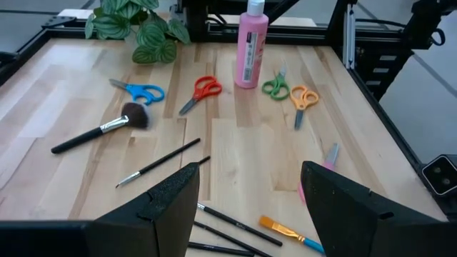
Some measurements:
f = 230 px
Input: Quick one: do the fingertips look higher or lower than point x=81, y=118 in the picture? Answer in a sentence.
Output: The fingertips are lower in the picture.
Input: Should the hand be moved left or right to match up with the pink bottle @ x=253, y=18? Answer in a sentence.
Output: For alignment with the pink bottle @ x=253, y=18, the direction of travel is right.
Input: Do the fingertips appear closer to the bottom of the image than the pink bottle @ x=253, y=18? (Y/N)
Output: Y.
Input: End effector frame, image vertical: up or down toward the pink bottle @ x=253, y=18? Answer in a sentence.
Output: To point right at the pink bottle @ x=253, y=18, the image-frame shift for the gripper is up.
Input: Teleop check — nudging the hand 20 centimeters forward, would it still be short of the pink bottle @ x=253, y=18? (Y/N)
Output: Y
